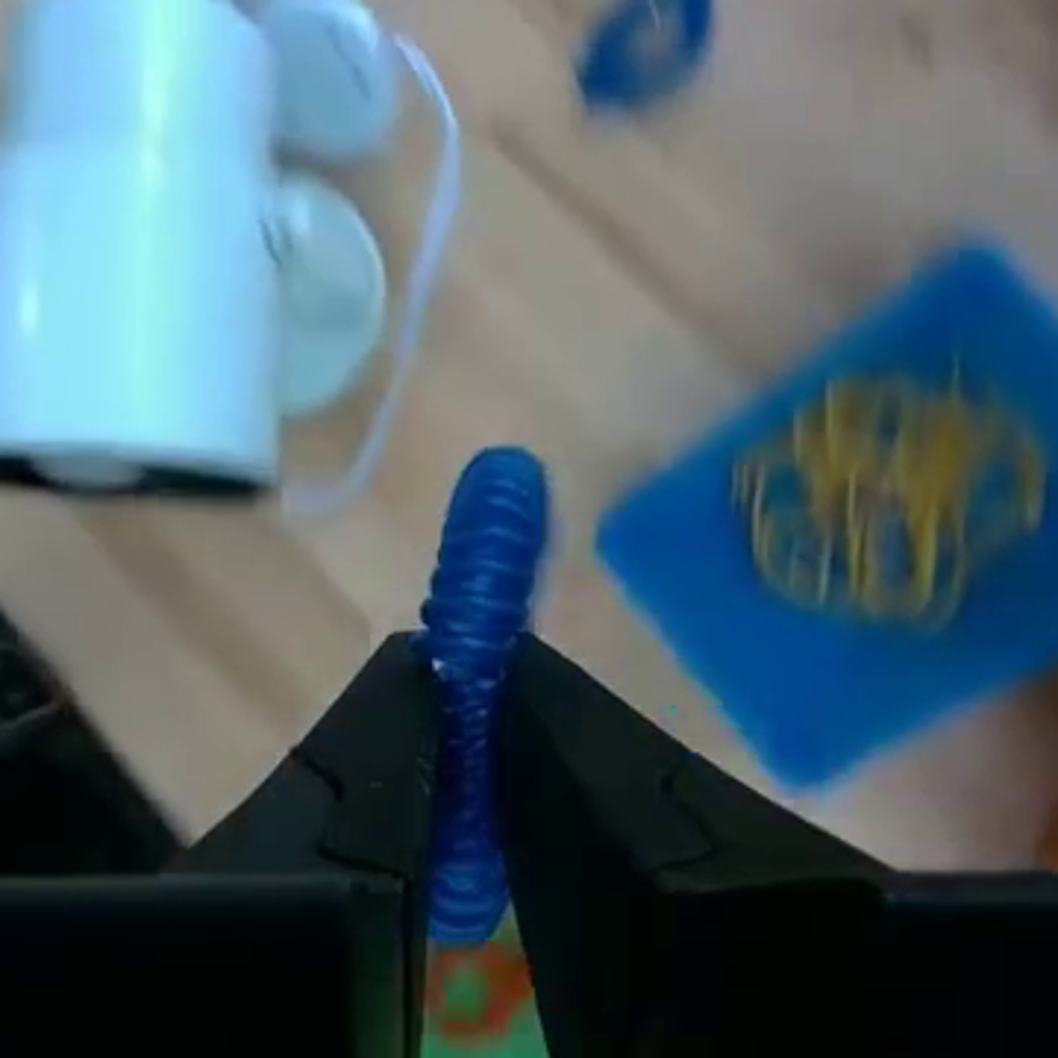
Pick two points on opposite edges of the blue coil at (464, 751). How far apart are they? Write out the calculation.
Real span ~ 5.1 cm
Opposite edges: (443, 941), (498, 450)
Span in the image = sqrt((498 - 443)**2 + (941 - 450)**2) = 494 px
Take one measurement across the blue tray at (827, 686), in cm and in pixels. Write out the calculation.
Real span ~ 12.3 cm
Opposite edges: (795, 375), (1028, 678)
Span in the image = sqrt((1028 - 795)**2 + (678 - 375)**2) = 382 px
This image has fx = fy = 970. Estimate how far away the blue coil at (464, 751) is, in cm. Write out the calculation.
Distance from the camera = focal length * real span / span in the image = 970 * 5.1 / 494 = 10.0 cm
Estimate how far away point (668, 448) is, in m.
0.379
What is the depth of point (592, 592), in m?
0.391
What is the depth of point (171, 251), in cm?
27.5
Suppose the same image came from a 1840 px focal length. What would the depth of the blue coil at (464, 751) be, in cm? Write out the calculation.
Distance from the camera = focal length * real span / span in the image = 1840 * 5.1 / 494 = 19.0 cm
